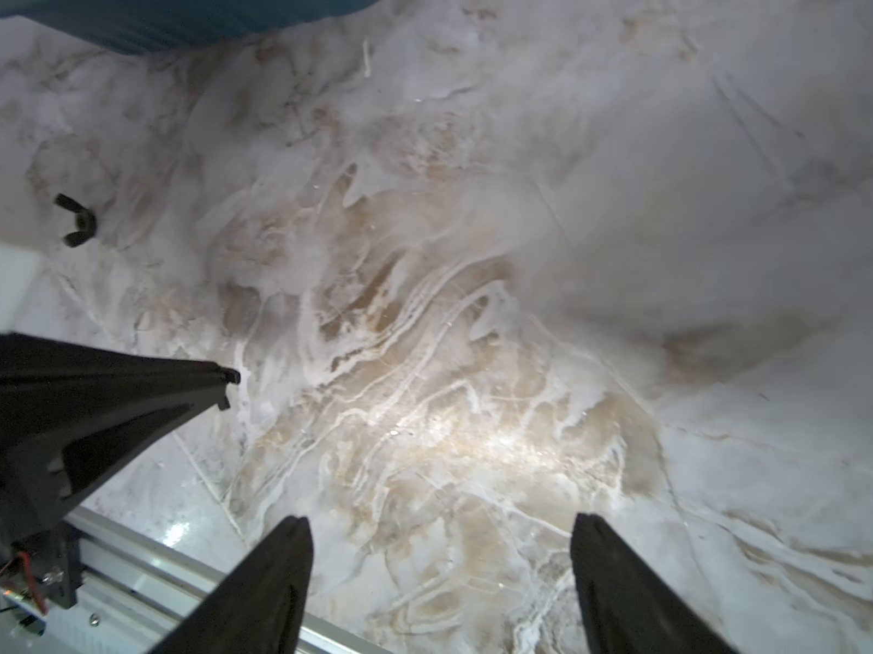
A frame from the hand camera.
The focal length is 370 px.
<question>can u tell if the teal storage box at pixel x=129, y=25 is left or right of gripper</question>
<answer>left</answer>
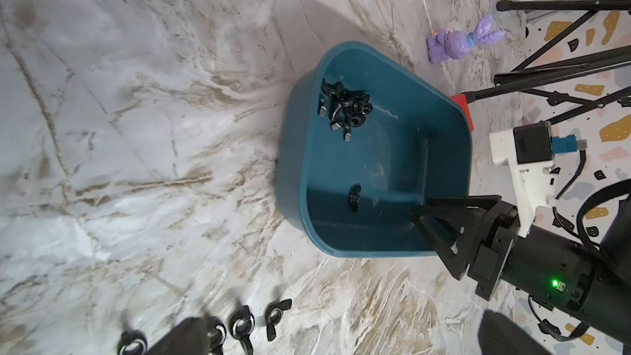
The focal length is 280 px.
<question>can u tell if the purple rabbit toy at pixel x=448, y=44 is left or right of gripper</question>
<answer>right</answer>
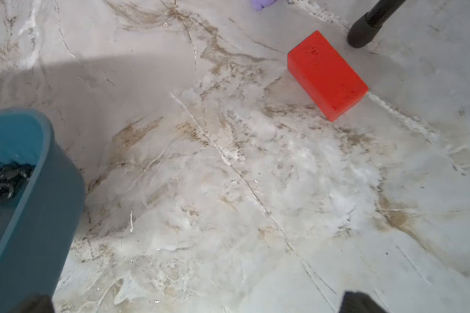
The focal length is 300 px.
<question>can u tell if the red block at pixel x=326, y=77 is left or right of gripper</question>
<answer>right</answer>
